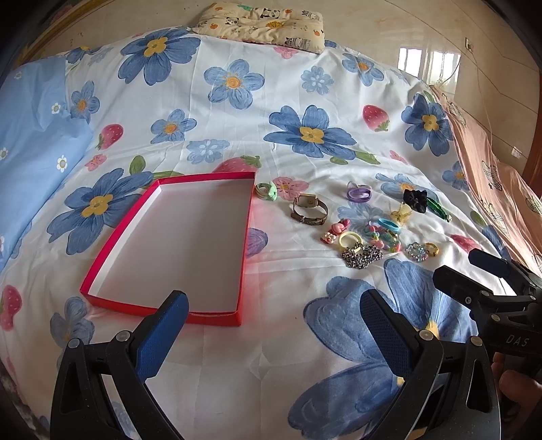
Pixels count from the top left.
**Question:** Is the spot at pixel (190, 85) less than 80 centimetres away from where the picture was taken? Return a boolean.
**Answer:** True

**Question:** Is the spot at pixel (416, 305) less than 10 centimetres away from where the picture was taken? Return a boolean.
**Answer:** False

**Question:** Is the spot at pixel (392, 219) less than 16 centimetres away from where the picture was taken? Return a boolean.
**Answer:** False

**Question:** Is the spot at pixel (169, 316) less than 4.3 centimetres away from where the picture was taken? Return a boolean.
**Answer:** False

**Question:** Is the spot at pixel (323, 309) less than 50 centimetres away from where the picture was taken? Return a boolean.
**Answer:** True

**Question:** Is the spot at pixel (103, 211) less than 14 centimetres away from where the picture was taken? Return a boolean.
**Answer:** False

